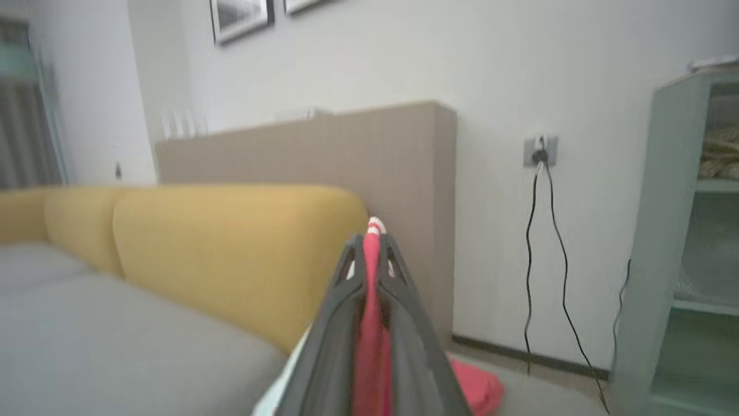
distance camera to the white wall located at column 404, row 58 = 99.7 centimeters
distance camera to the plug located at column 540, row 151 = 85.1 centimeters
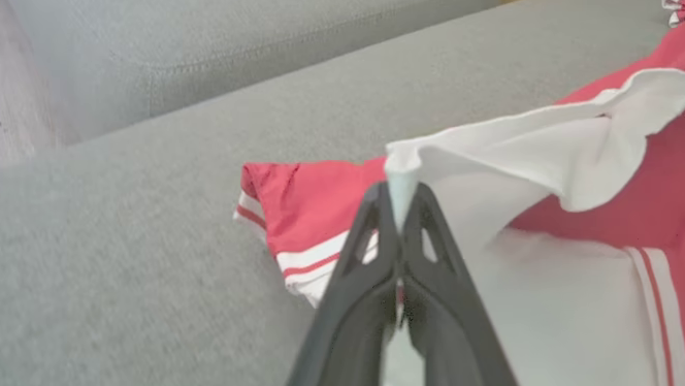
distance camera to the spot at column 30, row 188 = 29.9 centimeters
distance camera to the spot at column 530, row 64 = 37.6 centimeters
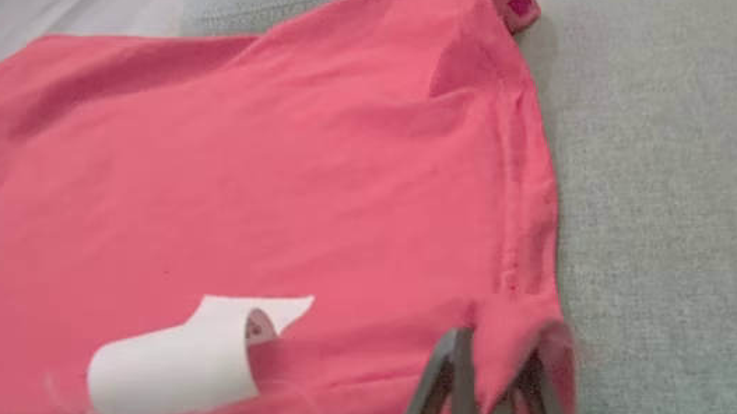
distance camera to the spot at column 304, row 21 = 33.6 centimeters
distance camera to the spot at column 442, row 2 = 31.2 centimeters
